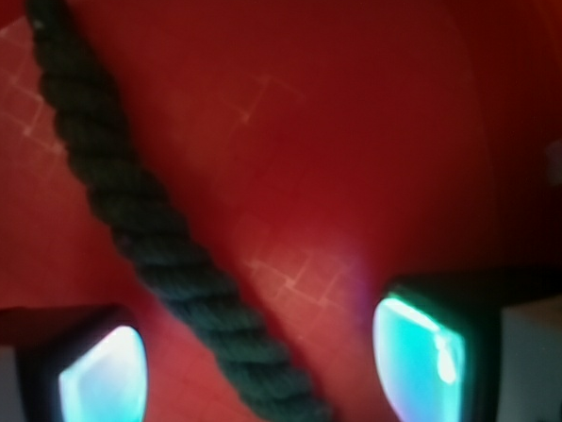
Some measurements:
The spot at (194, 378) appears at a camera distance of 76 millimeters.
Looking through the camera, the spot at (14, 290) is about 72 millimeters away.
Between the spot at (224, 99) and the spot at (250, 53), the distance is 11 millimeters.
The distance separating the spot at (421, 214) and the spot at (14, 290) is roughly 104 millimeters.
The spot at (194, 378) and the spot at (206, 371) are 4 millimeters apart.
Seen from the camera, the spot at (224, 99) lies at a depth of 68 millimeters.
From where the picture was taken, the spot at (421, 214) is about 73 millimeters away.
